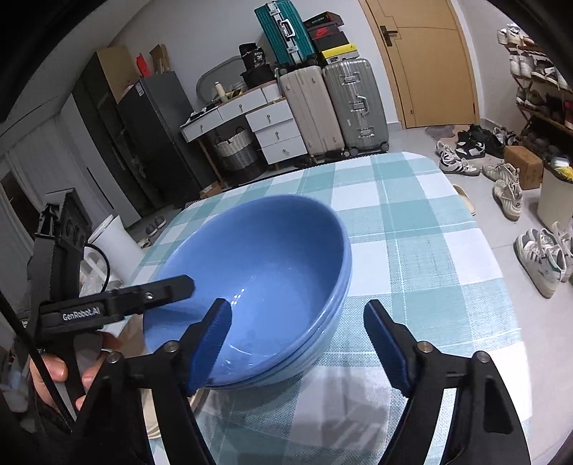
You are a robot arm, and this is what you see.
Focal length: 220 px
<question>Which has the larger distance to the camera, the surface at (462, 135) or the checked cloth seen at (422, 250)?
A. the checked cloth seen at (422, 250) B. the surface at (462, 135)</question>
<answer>B</answer>
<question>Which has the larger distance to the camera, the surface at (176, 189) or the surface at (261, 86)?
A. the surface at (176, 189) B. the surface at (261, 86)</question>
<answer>A</answer>
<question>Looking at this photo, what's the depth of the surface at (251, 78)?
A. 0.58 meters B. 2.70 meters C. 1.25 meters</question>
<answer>C</answer>
